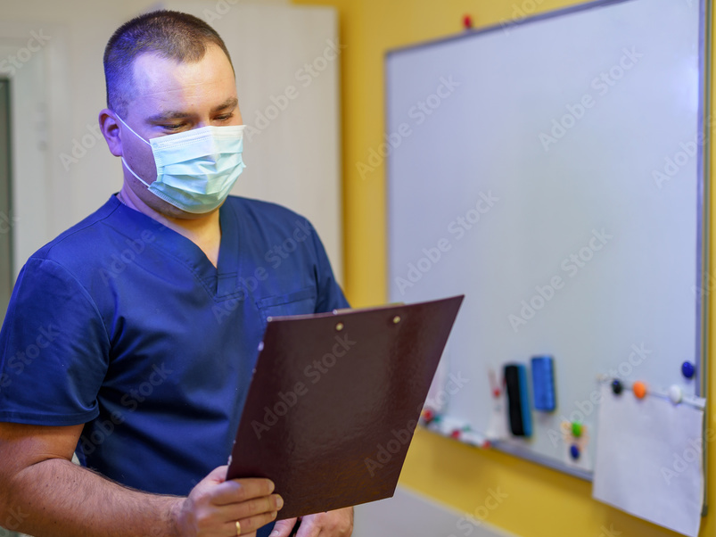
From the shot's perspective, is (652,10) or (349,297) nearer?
(652,10)

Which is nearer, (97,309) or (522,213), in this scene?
(97,309)

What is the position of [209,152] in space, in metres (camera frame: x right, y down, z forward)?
(-0.22, -0.17, 1.11)

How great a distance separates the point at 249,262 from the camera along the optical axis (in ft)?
3.90

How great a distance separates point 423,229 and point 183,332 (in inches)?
47.0

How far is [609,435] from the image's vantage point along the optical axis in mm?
1633

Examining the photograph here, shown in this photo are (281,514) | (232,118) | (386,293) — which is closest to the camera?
(281,514)

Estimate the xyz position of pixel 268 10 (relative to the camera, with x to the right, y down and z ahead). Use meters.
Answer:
(-0.27, -0.79, 2.26)

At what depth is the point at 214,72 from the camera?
1.08 metres

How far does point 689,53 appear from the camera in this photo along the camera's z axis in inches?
57.0

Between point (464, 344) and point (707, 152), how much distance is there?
824mm

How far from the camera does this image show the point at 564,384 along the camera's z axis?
1.76m

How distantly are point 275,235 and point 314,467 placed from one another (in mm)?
471

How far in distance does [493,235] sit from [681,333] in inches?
22.2

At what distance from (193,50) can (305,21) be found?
4.28 ft

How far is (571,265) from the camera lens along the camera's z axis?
5.67ft

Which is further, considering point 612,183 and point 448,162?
point 448,162

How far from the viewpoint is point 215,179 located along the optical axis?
1129 millimetres

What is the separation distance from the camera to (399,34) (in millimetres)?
2222

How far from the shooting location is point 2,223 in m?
2.23

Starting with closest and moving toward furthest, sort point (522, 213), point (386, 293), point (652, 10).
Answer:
1. point (652, 10)
2. point (522, 213)
3. point (386, 293)

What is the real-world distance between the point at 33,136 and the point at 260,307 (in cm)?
147

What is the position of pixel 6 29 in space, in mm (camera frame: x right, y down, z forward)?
(-1062, -721, 2214)
